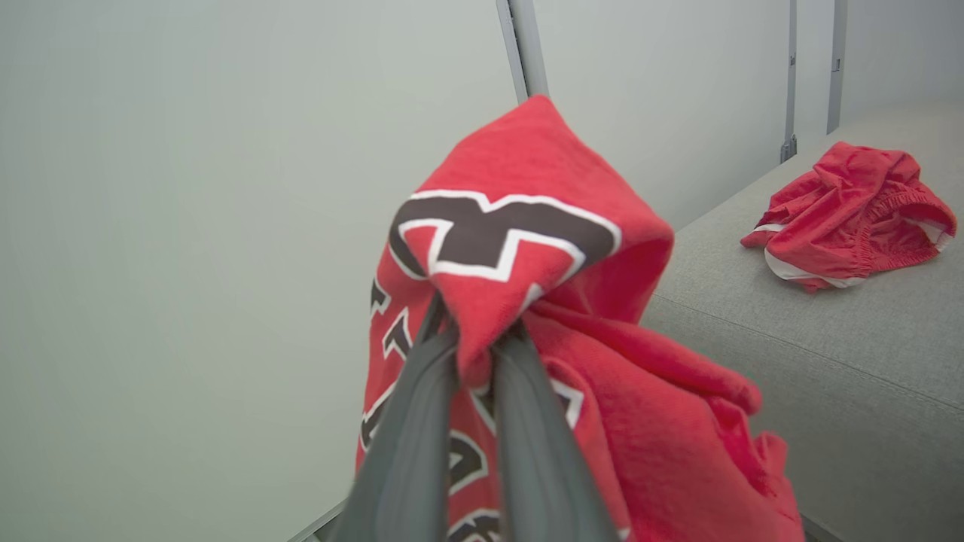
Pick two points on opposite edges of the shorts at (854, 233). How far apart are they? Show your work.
Physical size ≈ 14.8 cm
Endpoints: (805, 173), (886, 271)
Size in the image = √((886 - 805)² + (271 - 173)²) = 127 px
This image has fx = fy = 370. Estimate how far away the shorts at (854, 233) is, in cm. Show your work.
Depth = focal length × physical size / size in the image = 370 × 14.8 / 127 = 43.1 cm
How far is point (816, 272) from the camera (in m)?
0.40
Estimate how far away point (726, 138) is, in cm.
110.3
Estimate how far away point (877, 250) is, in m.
0.39
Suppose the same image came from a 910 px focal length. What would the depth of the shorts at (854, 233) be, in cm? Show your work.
Depth = focal length × physical size / size in the image = 910 × 14.8 / 127 = 106.0 cm
